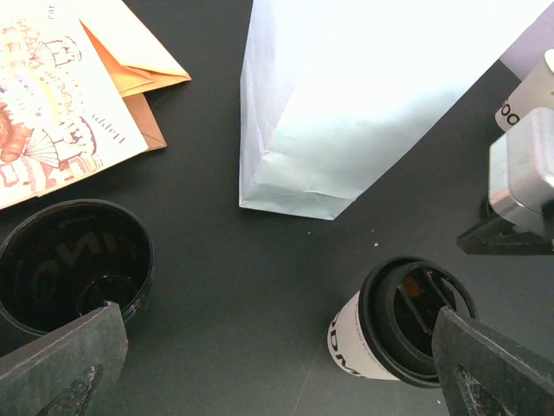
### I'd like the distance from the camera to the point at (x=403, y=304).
23cm.

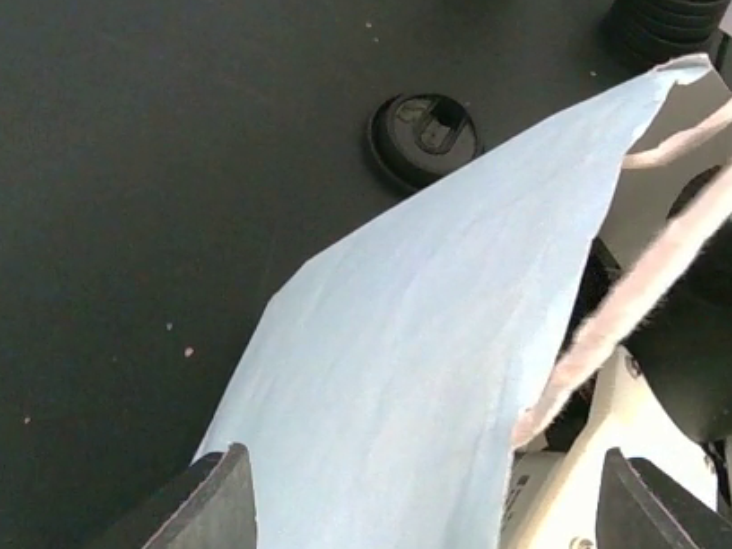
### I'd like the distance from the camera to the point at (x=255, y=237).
42cm.

